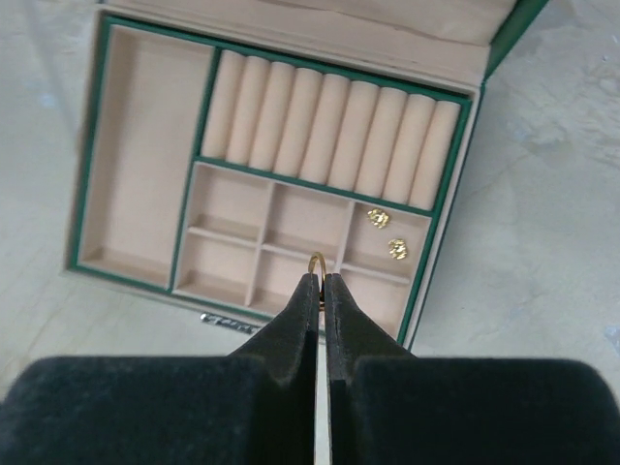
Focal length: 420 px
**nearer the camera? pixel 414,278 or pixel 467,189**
Pixel 414,278 is the nearer one.

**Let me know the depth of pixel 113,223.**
Depth: 282 mm.

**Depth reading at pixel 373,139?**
About 242 mm.

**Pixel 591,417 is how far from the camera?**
Looks like 30 mm.

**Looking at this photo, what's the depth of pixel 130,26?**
247 mm from the camera.

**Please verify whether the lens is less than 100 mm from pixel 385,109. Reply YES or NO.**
NO

